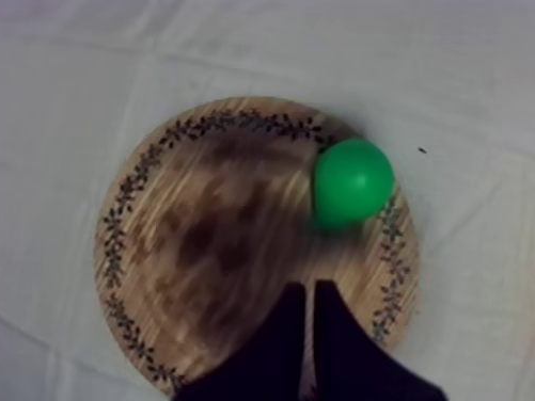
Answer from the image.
Question: Which direction, right or left, would a robot push the board at pixel (201,245) to get it to the pear?
Answer: right

Question: Would the gripper, opening to 6 inches, be too small for the pear?
Answer: nope

Question: To get the pear onto the board at pixel (201,245), is the required image direction down or up?
Answer: down

